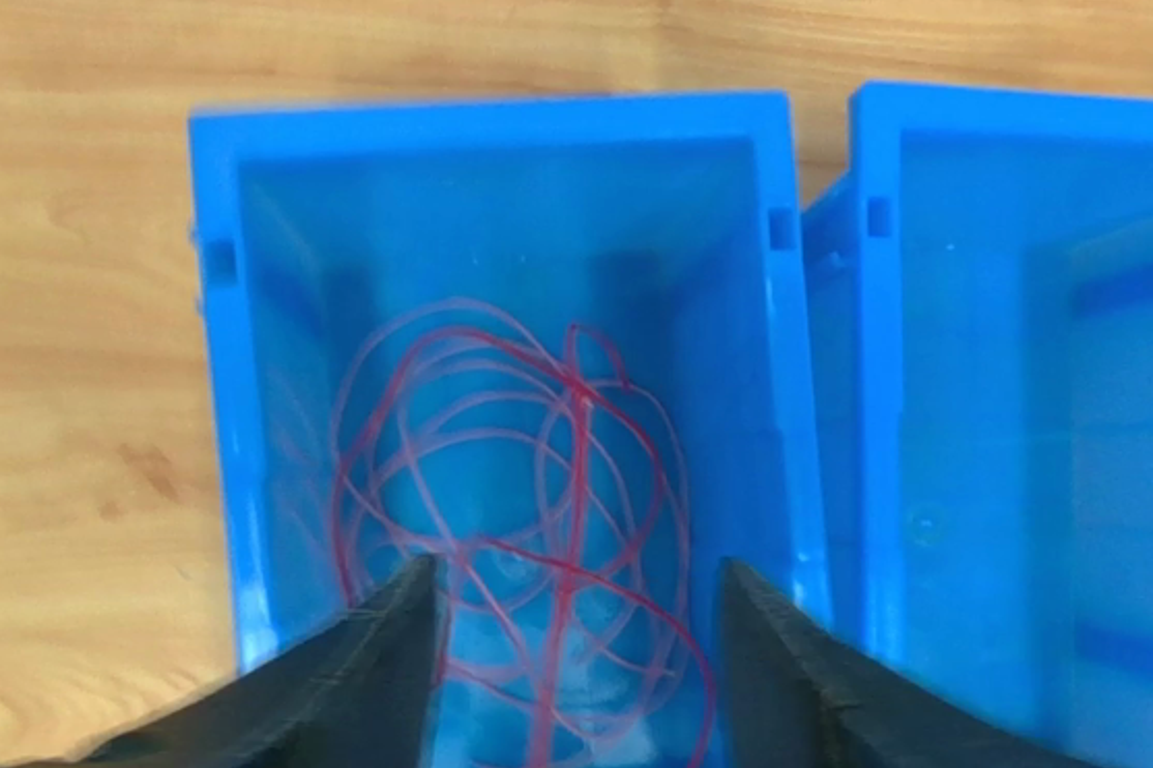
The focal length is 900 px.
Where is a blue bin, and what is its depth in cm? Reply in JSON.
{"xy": [506, 270], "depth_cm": 33.0}
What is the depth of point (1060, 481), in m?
0.359
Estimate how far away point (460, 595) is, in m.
0.330
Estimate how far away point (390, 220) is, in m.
0.274
